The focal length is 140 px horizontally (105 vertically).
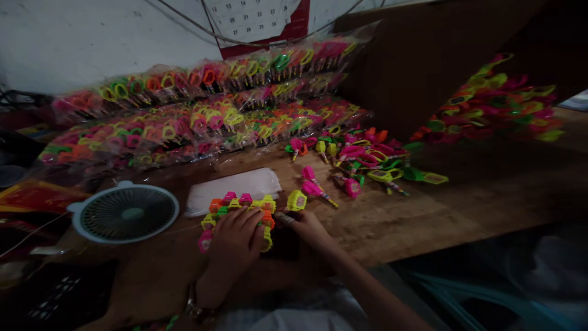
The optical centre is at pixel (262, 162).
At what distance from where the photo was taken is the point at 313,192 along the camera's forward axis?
1.315 feet

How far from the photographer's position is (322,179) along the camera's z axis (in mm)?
438

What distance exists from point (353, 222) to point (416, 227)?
126 mm

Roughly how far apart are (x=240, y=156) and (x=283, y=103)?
370 millimetres

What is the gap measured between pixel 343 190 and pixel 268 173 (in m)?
0.225

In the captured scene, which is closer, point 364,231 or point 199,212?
point 364,231

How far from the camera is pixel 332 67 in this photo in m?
0.559

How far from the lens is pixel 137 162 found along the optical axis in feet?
1.662

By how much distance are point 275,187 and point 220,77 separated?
539 millimetres

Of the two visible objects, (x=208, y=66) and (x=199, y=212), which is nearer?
(x=199, y=212)

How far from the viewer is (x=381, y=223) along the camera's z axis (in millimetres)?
327

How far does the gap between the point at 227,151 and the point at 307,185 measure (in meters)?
0.373

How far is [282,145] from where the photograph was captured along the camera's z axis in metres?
0.582

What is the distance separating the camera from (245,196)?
317 mm

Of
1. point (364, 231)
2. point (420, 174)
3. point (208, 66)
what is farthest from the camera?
point (208, 66)

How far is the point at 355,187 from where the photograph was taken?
0.367 m

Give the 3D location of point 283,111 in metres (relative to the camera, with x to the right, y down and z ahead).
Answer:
(0.088, -0.287, 0.602)

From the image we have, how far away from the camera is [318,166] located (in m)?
0.481

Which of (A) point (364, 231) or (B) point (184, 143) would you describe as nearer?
(A) point (364, 231)

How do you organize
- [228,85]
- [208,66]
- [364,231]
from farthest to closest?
[228,85] > [208,66] > [364,231]

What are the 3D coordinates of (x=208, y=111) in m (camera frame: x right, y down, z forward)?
(-0.169, -0.216, 0.446)

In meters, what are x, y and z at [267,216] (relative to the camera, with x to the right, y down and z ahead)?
(0.008, 0.136, 0.275)

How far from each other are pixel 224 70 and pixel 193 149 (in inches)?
14.77
